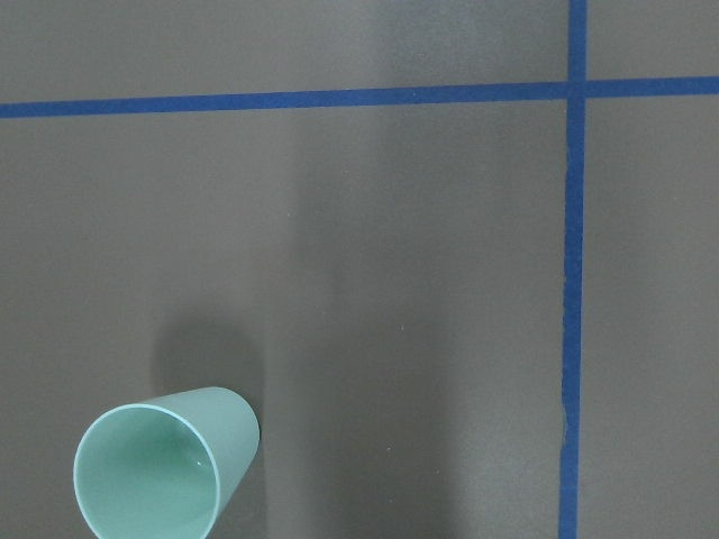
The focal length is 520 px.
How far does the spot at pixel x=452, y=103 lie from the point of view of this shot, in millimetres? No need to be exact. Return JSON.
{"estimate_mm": 311}

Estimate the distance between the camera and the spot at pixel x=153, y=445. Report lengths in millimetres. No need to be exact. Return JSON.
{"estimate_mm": 313}

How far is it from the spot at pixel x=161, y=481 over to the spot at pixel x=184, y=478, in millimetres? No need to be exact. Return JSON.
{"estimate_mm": 16}

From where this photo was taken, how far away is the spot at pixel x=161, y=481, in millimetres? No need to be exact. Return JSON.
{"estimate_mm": 306}

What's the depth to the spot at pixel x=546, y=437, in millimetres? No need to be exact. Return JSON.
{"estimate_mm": 302}

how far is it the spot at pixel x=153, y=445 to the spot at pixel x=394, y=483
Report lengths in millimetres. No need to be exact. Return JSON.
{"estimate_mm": 148}

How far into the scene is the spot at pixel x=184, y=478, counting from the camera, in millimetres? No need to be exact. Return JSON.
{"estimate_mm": 319}

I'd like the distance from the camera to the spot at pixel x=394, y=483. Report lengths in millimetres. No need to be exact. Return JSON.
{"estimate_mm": 316}

